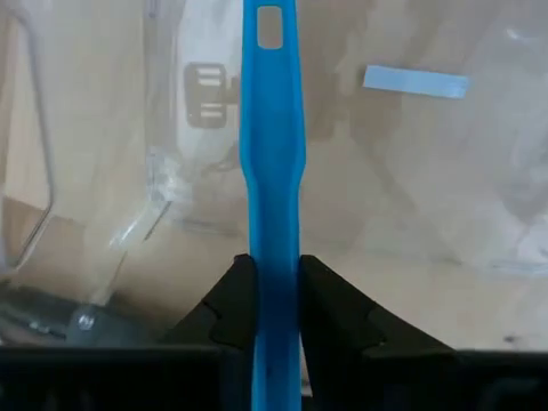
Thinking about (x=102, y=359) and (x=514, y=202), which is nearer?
(x=102, y=359)

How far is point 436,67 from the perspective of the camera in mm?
171

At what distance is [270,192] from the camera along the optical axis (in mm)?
99

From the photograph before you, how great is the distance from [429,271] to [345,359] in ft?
0.555

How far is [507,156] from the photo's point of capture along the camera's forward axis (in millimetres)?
189

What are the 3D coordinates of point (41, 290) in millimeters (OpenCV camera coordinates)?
(-147, 54, 220)

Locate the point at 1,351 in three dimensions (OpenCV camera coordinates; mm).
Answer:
(-26, 14, 33)

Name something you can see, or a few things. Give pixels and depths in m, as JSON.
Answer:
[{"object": "blue brush", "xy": [273, 171], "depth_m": 0.100}]

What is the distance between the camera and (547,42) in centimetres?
16.8

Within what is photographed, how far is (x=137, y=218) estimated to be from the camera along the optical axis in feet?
0.660

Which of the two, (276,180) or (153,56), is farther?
(153,56)

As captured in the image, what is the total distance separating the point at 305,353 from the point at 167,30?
0.481ft

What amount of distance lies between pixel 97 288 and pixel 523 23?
0.256 meters

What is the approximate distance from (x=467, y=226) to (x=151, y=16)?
18.8cm

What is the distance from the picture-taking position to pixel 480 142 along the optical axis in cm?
18.5

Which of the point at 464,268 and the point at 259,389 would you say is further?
the point at 464,268

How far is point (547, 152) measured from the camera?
0.188 m

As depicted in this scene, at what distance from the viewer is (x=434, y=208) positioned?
20.0 centimetres
